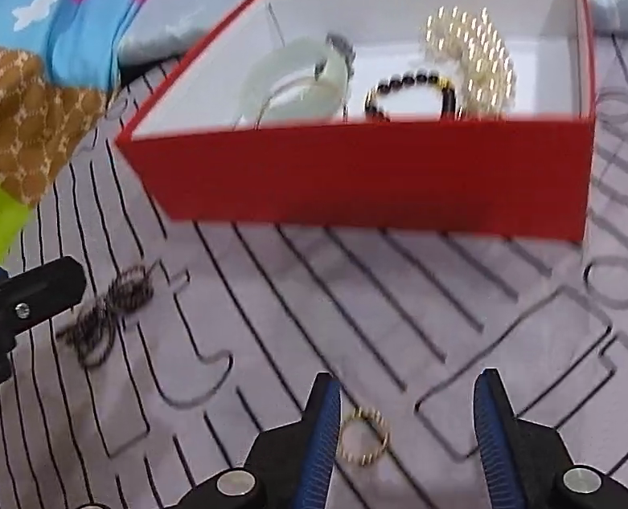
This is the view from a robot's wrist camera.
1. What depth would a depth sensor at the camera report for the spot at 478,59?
~256 millimeters
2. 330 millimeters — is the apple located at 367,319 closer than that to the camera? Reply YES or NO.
can't see any apple
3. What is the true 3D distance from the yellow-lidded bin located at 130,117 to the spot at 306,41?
no yellow-lidded bin in view
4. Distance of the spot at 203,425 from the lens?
~202 millimeters
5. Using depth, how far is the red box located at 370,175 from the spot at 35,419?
~222 millimeters
